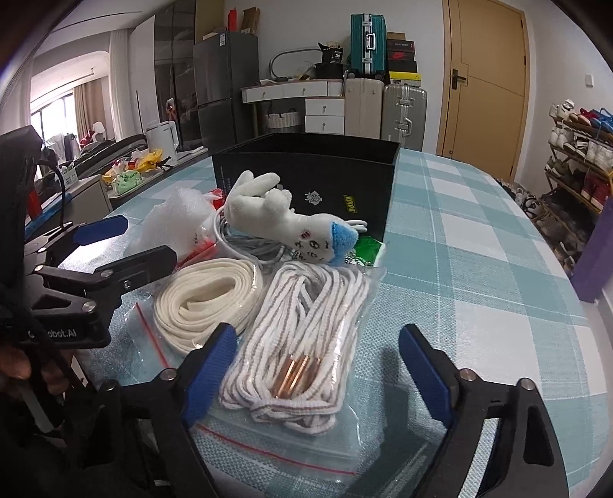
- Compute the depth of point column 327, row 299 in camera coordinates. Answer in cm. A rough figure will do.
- 13 centimeters
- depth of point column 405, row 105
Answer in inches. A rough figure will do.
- 54 inches
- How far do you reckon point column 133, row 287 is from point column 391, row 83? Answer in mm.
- 2044 millimeters
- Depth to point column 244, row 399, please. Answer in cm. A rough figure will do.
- 9 centimeters
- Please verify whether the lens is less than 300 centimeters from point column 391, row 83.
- yes
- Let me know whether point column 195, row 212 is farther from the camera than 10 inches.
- no
